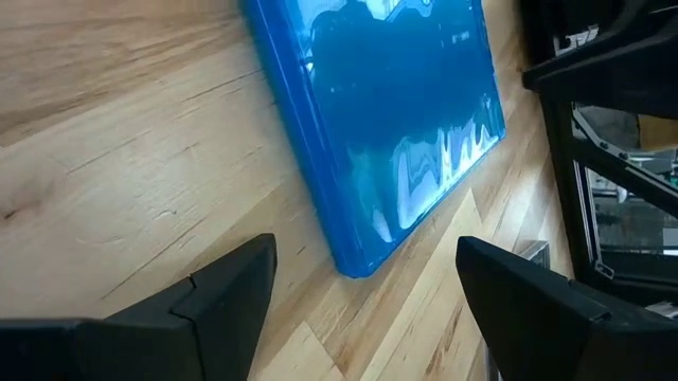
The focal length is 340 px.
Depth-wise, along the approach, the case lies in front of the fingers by 5.1 centimetres.
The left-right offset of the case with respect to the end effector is 0.4 centimetres right.
